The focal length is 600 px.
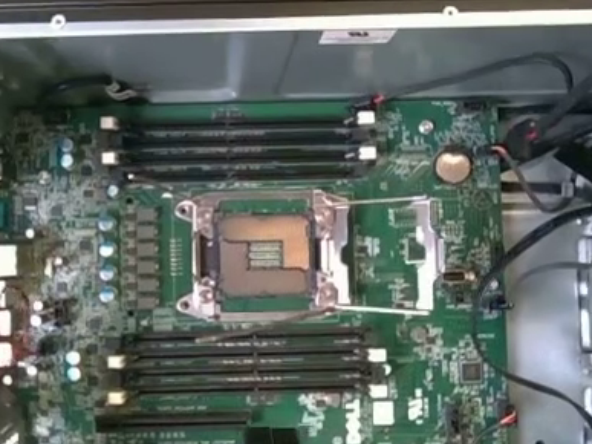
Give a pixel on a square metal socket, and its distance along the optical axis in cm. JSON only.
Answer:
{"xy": [260, 251], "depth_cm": 35.7}

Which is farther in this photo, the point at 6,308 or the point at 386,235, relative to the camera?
the point at 386,235

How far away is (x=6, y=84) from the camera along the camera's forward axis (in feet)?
0.940

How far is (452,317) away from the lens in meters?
0.370

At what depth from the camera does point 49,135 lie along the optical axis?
346 mm

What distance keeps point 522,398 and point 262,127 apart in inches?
9.00

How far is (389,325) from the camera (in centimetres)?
36.5

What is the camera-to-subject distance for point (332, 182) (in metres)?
0.365

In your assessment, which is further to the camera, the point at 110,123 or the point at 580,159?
the point at 580,159

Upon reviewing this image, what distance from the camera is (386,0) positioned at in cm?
21.5

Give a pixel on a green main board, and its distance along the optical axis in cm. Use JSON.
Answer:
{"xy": [400, 264], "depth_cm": 36.8}

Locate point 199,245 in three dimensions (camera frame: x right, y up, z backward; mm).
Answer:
(-57, -14, -353)

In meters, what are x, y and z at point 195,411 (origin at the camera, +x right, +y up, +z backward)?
(-0.060, -0.111, -0.350)

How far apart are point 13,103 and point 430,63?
0.718 feet

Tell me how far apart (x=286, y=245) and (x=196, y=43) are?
0.146m

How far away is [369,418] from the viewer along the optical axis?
1.189ft

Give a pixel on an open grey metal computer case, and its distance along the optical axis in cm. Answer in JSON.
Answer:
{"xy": [198, 63], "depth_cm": 27.9}

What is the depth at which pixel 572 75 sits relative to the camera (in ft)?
1.042

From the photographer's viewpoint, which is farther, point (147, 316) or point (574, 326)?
point (574, 326)

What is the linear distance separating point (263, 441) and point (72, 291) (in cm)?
24.0
